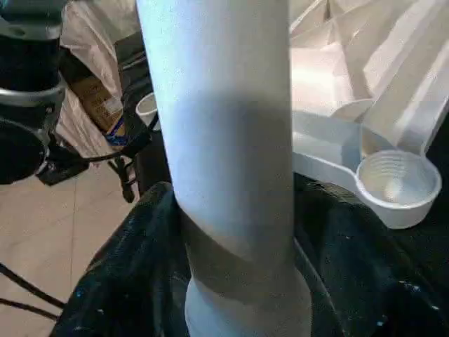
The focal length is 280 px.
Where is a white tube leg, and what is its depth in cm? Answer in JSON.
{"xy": [217, 53], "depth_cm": 6.7}
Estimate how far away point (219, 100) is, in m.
0.071
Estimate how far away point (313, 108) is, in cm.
29.5
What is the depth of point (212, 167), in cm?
7.8
